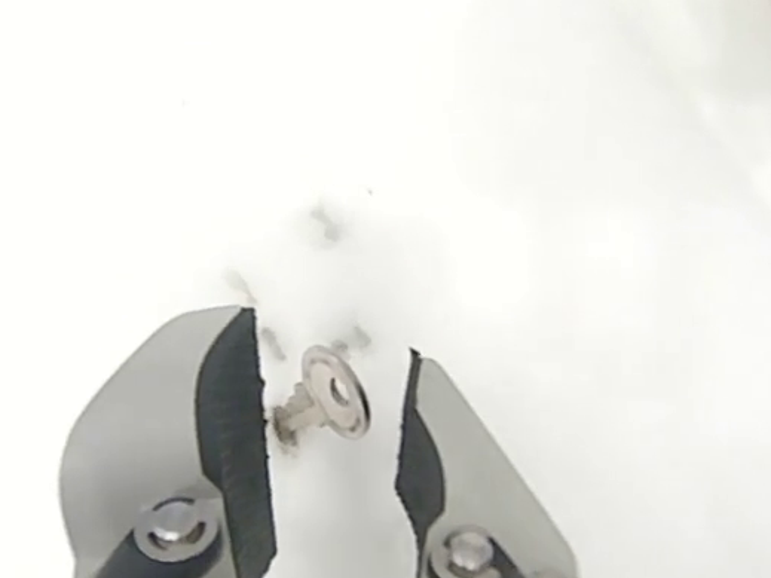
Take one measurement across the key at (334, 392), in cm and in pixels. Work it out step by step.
True size ~ 1.9 cm
Edge pixels: (283, 402), (363, 387)
Size in pixels = sqrt((363 - 283)**2 + (402 - 387)**2) = 81 px
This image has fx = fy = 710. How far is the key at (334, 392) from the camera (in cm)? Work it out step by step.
Distance = focal length * true size / size in pixels = 710 * 1.9 / 81 = 16.7 cm
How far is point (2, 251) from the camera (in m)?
0.175
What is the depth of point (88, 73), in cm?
17.1
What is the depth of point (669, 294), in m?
0.149
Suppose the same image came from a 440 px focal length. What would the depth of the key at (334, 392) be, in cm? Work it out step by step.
Distance = focal length * true size / size in pixels = 440 * 1.9 / 81 = 10.3 cm
